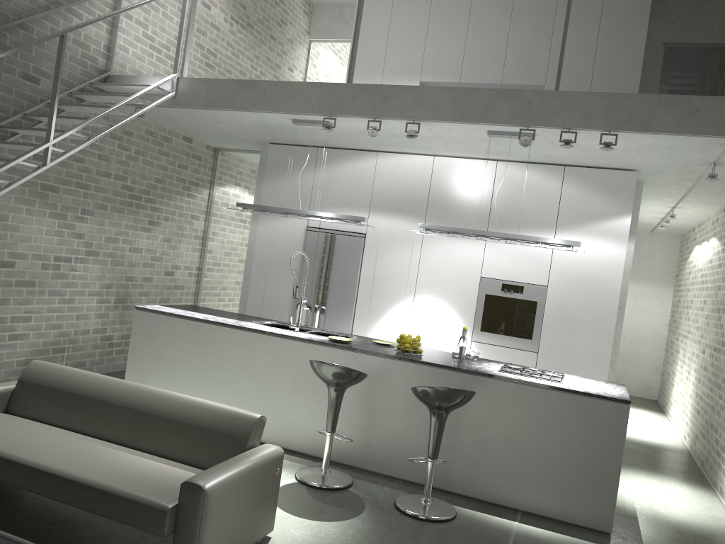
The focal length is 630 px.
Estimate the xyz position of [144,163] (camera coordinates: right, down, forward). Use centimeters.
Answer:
(-258, -129, 744)

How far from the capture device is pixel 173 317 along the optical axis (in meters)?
5.83

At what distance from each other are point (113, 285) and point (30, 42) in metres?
3.14

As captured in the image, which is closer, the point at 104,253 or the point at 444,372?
the point at 444,372

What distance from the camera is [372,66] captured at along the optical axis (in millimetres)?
9564

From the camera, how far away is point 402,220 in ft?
23.3

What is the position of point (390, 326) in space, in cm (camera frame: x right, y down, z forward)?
(32, 62, 709)

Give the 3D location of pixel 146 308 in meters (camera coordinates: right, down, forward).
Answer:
(-2.04, 0.34, 5.94)

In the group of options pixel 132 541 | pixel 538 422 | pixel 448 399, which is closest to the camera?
pixel 132 541

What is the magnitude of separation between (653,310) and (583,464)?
774 centimetres

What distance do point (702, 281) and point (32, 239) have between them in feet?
26.7

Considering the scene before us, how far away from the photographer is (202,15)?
26.5 feet

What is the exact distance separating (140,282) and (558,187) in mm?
4986

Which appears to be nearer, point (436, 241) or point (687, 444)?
point (436, 241)

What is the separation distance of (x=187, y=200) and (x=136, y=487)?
570 cm

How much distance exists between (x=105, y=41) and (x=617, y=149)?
5.26 meters

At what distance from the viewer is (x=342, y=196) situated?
735cm

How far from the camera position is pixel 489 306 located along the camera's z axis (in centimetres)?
672

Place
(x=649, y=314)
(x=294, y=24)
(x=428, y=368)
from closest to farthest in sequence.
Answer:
(x=428, y=368)
(x=294, y=24)
(x=649, y=314)

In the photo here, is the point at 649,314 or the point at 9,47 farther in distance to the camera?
the point at 649,314

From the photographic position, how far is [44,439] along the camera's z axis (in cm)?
363

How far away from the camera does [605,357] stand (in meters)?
6.31

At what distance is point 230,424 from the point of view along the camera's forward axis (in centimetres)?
367
